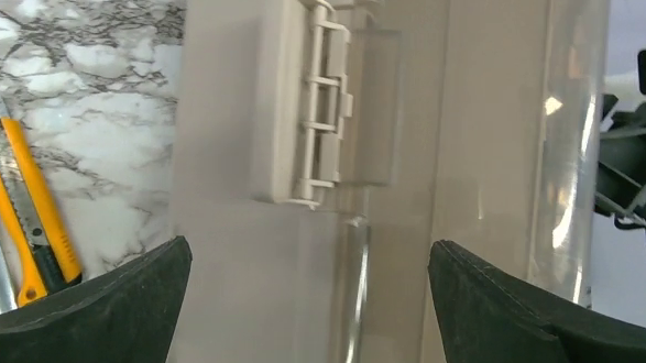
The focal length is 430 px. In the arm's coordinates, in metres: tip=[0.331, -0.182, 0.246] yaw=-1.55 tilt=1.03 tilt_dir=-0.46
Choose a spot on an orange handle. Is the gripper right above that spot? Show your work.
Orange handle: at (32, 285)
Where the gripper would land: (211, 233)
Gap right in the image ≈ -0.071 m
Gap up in the image ≈ -0.040 m
Image right, in the arm's axes = (cos(yaw), sin(yaw)) = (cos(-1.55), sin(-1.55)) = (0.021, -1.000)
Image up, in the arm's axes = (-sin(yaw), cos(yaw)) = (1.000, 0.021)
Move = gap right * image right + gap up * image up = -0.071 * (0.021, -1.000) + (-0.040) * (1.000, 0.021) = (-0.041, 0.070) m
New position = tip + move = (0.331, -0.182) + (-0.041, 0.070) = (0.290, -0.112) m
Distance to move = sqrt((-0.041)^2 + 0.070^2) = 0.081 m
Lined up (within 0.02 m)? 0.081 >= 0.02, so no
